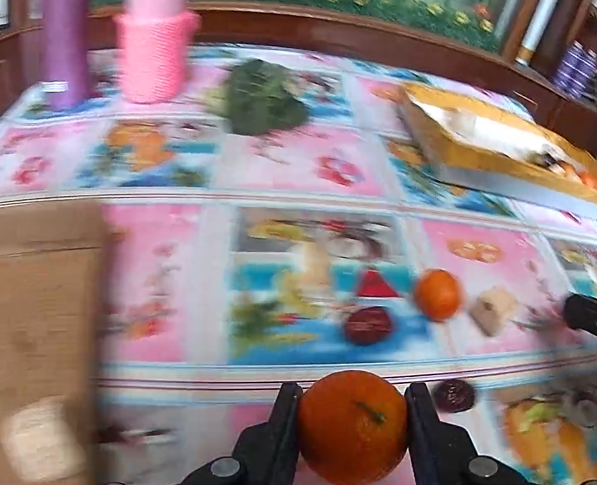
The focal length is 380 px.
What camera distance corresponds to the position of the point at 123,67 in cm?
37.3

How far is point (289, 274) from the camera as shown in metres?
0.24

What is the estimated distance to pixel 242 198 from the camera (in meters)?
0.29

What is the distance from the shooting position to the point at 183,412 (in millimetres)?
168

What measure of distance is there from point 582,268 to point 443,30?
120.9cm

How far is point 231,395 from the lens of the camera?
178 mm

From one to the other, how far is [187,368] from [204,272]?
0.217ft

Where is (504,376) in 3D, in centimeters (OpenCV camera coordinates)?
(12.7, 8.2, 20.4)

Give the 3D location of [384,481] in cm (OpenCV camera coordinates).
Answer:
(3.8, 11.2, 15.3)

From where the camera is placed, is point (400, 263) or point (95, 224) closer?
point (95, 224)

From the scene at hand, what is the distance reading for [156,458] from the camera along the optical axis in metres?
0.15

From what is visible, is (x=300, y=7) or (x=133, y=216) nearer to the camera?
(x=133, y=216)

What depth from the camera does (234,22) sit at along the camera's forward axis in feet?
3.51

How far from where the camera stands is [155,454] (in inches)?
5.90

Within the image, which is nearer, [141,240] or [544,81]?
[141,240]

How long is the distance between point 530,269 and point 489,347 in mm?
109

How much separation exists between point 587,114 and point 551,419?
1530 mm

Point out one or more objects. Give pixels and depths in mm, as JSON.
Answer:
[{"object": "counter", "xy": [181, 273], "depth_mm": 232}, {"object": "round orange tangerine", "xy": [353, 429], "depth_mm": 93}]
